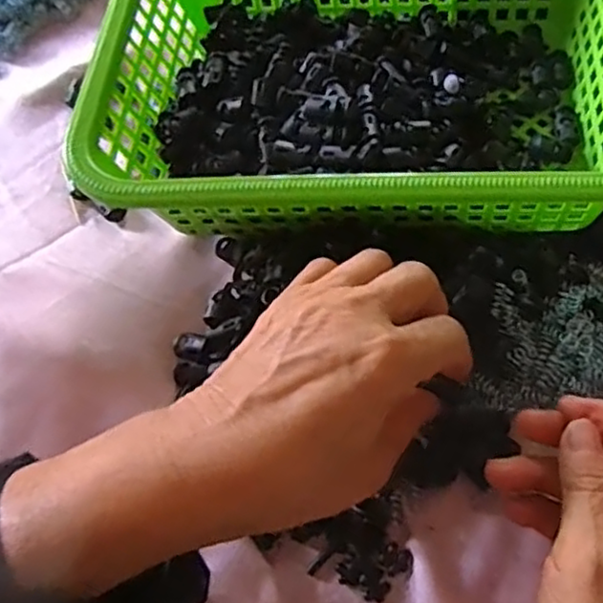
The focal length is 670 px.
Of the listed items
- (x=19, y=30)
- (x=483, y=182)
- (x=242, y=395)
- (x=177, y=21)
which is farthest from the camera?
(x=19, y=30)

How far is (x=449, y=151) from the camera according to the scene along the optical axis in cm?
36.0

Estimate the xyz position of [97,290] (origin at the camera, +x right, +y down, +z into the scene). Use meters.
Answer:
(-0.109, -0.006, 0.385)

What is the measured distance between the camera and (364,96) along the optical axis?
0.377 meters

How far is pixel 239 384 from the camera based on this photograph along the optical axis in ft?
0.836

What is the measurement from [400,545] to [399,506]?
17 millimetres

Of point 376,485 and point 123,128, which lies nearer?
point 376,485

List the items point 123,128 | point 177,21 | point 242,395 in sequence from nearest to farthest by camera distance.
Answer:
point 242,395 < point 123,128 < point 177,21

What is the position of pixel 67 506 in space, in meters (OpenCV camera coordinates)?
(-0.075, 0.067, 0.234)

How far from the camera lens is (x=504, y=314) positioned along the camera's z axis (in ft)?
1.096

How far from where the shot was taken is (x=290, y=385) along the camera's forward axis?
0.245 metres

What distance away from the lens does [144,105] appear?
1.290 feet

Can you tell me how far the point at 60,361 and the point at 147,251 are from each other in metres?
0.083

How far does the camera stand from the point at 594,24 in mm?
381

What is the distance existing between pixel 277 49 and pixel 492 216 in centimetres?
17.9

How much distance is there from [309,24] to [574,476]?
317 millimetres

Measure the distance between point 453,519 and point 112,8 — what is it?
32.6 cm

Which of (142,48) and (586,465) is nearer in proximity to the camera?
(586,465)

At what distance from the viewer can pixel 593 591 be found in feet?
0.725

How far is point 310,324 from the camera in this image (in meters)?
0.257

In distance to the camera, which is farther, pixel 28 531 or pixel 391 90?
pixel 391 90

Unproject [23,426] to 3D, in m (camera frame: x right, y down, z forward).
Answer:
(-0.134, 0.061, 0.352)

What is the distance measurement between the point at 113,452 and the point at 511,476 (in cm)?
16.0
